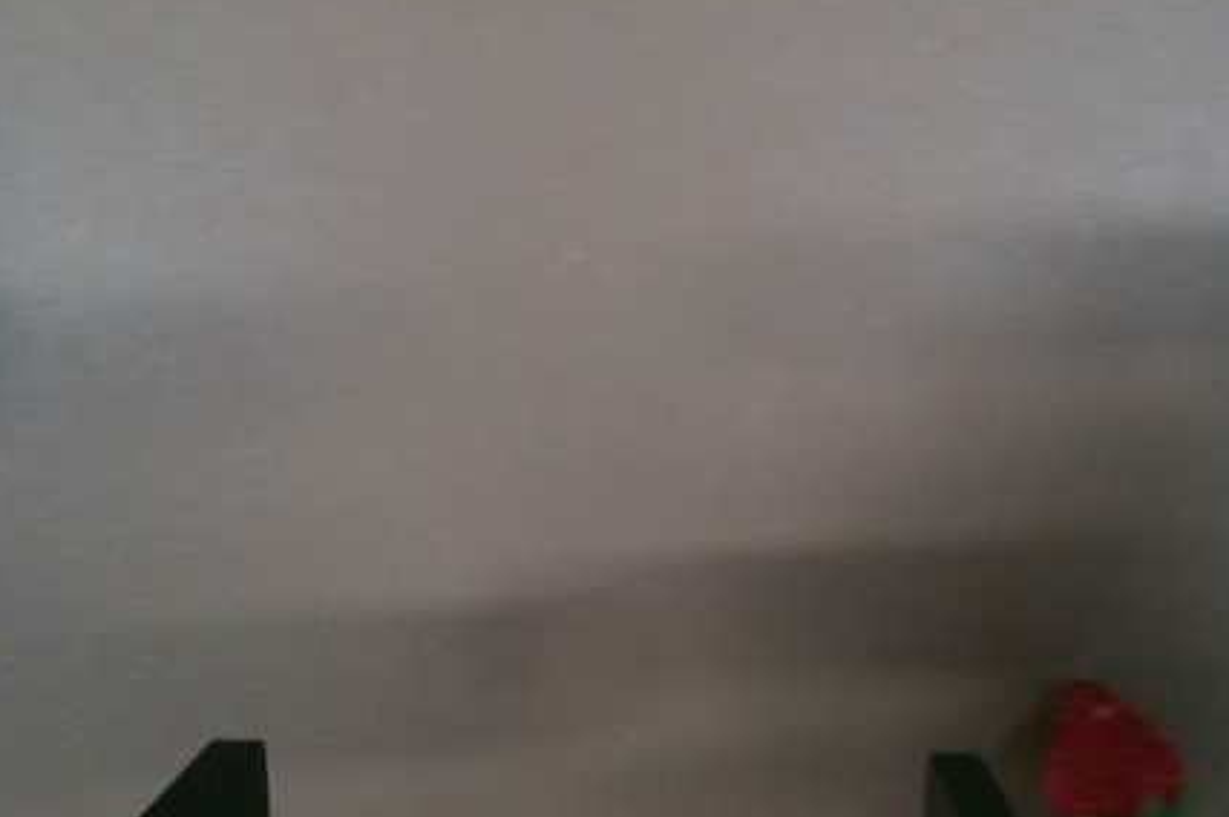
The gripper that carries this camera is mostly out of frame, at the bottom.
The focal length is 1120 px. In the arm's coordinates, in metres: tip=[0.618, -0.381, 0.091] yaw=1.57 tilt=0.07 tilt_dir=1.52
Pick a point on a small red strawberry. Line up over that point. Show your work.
Small red strawberry: at (1115, 781)
Spot straight below the gripper: (595, 626)
Error right in the picture ≈ 0.115 m
Error up in the picture ≈ -0.034 m
Picture right, in the arm's axes = (cos(yaw), sin(yaw)) = (cos(1.57), sin(1.57)) = (0.001, 1.000)
Picture up, in the arm's axes = (-sin(yaw), cos(yaw)) = (-1.000, 0.001)
Move = error right · picture right + error up · picture up = 0.115 · (0.001, 1.000) + (-0.034) · (-1.000, 0.001) = (0.034, 0.115) m
Goal = tip + move = (0.618, -0.381) + (0.034, 0.115) = (0.652, -0.266) m
Length of the move = √(0.034² + 0.115²) = 0.120 m
Already lined up (within 0.02 m)? 0.120 ≥ 0.02, so no
